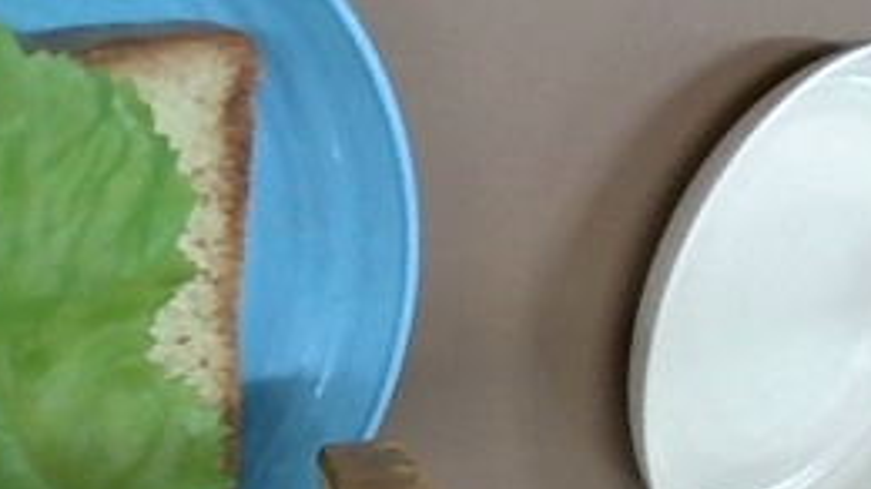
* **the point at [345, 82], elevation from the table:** 0.018 meters
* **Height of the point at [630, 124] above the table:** 0.000 meters
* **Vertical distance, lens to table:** 0.279 meters
